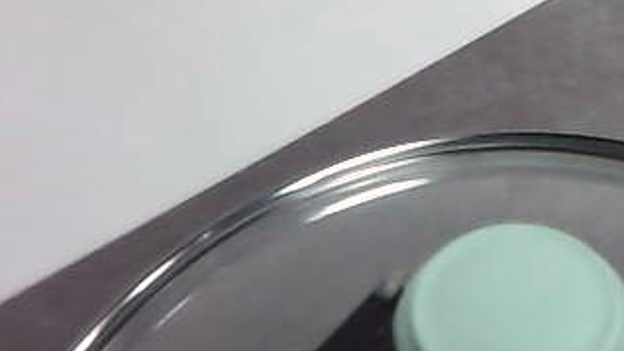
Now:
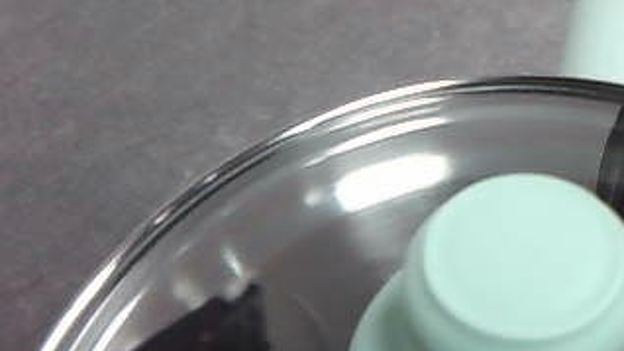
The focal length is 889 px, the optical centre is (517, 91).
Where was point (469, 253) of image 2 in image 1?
moved
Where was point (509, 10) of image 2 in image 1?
hidden
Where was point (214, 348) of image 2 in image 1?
on the gripper
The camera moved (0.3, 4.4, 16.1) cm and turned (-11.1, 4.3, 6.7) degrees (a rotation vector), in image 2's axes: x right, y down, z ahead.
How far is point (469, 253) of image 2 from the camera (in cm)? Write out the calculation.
In image 1: it moved, so can't triangulate
Depth: about 11.1 cm
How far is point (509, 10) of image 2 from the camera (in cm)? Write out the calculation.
In image 1: hidden, so can't triangulate
Depth: about 46.4 cm
